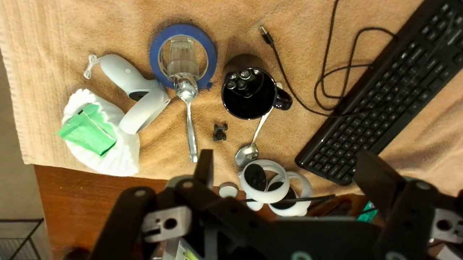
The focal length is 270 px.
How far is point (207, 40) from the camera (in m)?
0.42
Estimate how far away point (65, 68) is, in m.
0.46
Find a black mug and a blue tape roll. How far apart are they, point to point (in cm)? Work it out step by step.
Black mug: pixel (251, 92), depth: about 43.7 cm
Blue tape roll: pixel (182, 29), depth: about 41.3 cm
Offset in the image plane: about 14.5 cm
Depth offset = 43.7 - 41.3 = 2.4 cm
Straight-line distance = sqrt(offset in the image plane^2 + depth offset^2) = sqrt(14.5^2 + 2.4^2) = 14.7 cm
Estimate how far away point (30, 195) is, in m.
1.59
